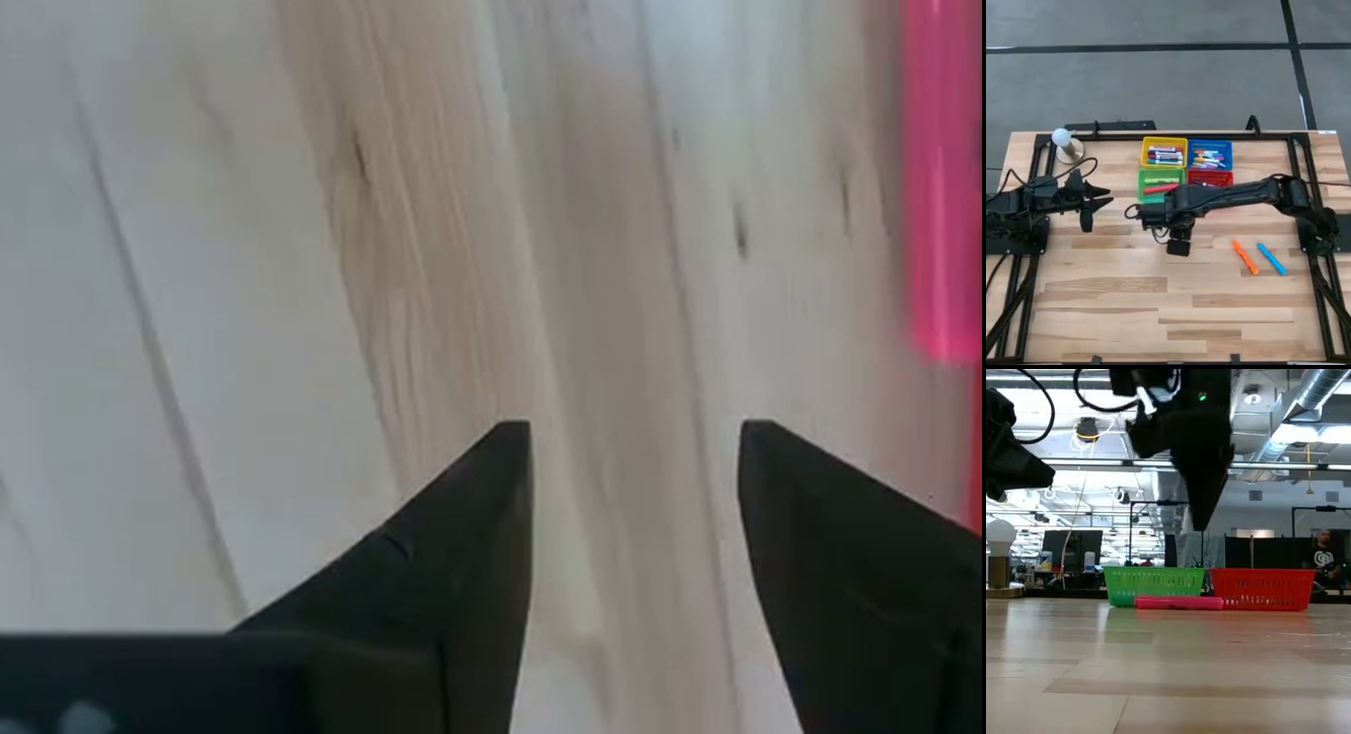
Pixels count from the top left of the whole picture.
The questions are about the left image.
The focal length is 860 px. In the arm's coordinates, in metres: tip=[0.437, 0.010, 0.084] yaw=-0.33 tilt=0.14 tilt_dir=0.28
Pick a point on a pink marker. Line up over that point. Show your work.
Pink marker: pixel (939, 90)
Where the gripper would land: (554, 271)
Error right in the picture ~ 0.084 m
Error up in the picture ~ 0.042 m
Picture right, in the arm's axes = (cos(yaw), sin(yaw)) = (cos(-0.33), sin(-0.33)) = (0.946, -0.324)
Picture up, in the arm's axes = (-sin(yaw), cos(yaw)) = (0.324, 0.946)
Move = error right * picture right + error up * picture up = 0.084 * (0.946, -0.324) + 0.042 * (0.324, 0.946) = (0.093, 0.013) m
New position = tip + move = (0.437, 0.010) + (0.093, 0.013) = (0.530, 0.023) m
Length of the move = sqrt(0.093**2 + 0.013**2) = 0.094 m
Lined up already (within 0.02 m)? 0.094 >= 0.02, so no
